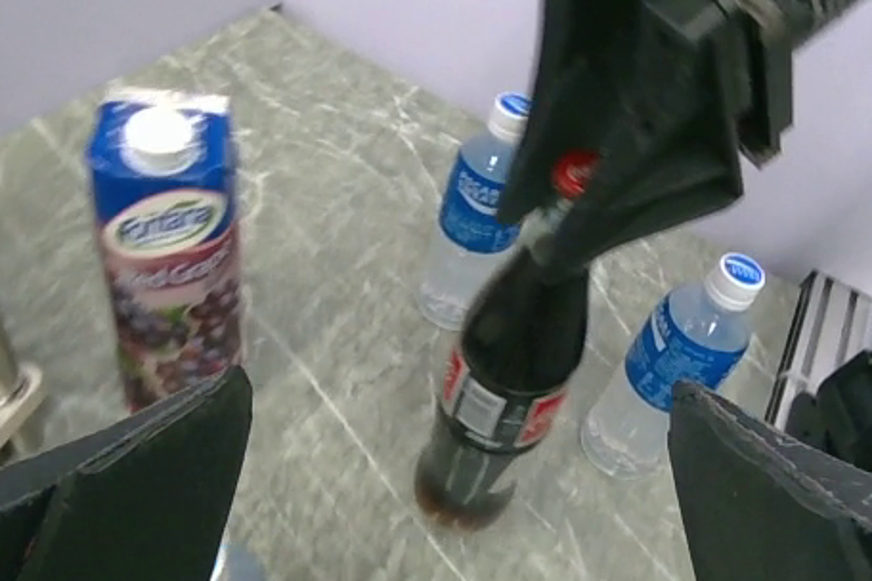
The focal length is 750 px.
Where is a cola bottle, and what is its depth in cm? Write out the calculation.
Location: (517, 352)
Edge pixels: (468, 317), (576, 365)
Size in pixels = sqrt((576 - 468)^2 + (365 - 317)^2) = 118 px
Physical size ≈ 5.5 cm
Depth = focal length * physical size / size in pixels = 750 * 5.5 / 118 = 35.0 cm
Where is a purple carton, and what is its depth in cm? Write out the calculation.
Location: (159, 155)
Edge pixels: (100, 252), (235, 237)
Size in pixels = sqrt((235 - 100)^2 + (252 - 237)^2) = 136 px
Physical size ≈ 7.0 cm
Depth = focal length * physical size / size in pixels = 750 * 7.0 / 136 = 38.6 cm
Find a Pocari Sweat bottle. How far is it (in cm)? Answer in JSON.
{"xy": [695, 337], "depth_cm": 46.7}
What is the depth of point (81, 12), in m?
0.67
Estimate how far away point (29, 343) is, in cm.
53.3
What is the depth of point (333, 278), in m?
0.65
